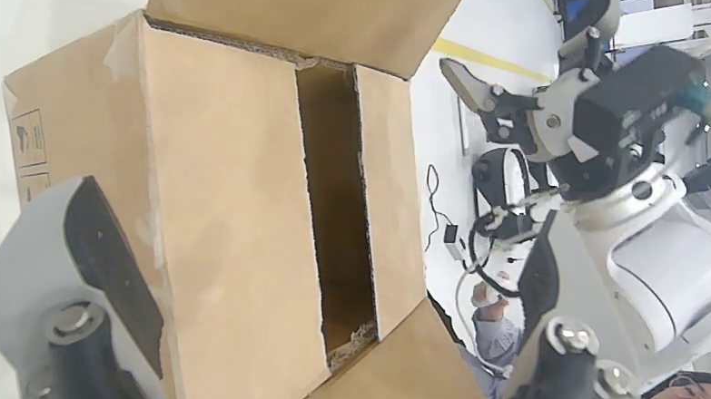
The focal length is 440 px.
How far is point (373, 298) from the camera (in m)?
0.360
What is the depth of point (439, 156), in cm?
279.5
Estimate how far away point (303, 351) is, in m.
0.282
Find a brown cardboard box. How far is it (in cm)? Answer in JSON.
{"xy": [240, 120], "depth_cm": 24.0}
